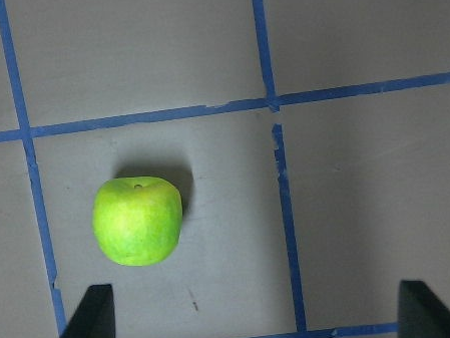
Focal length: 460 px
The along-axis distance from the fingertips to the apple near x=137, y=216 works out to 21.5 centimetres.
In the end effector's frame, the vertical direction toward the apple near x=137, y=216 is down.
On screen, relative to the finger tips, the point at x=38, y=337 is lower.
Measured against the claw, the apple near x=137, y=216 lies left.
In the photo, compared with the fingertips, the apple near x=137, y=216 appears higher.
